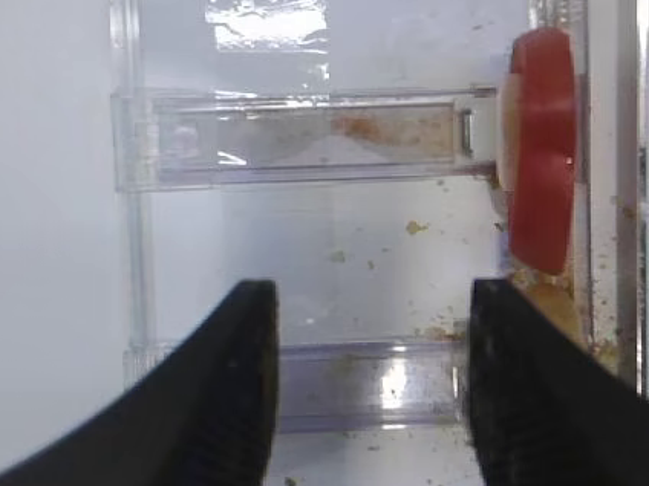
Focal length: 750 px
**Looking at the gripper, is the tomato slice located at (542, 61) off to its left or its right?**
right

